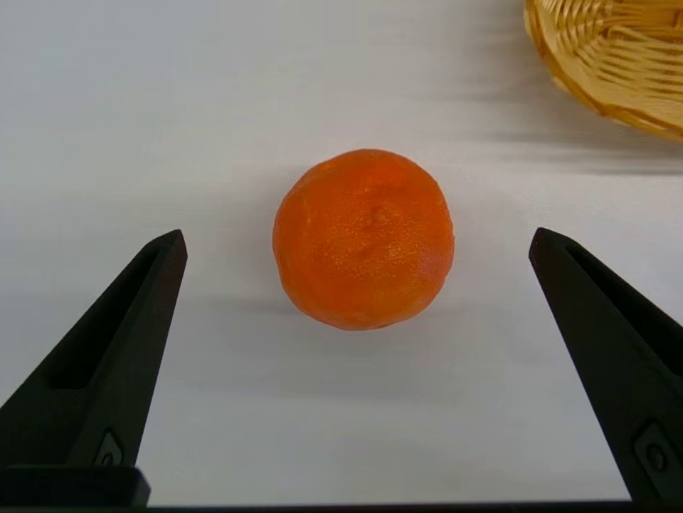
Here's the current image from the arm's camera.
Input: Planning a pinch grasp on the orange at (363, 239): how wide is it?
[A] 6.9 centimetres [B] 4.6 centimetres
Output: [A]
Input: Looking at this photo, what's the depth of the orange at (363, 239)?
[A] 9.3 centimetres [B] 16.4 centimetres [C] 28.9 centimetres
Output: [B]
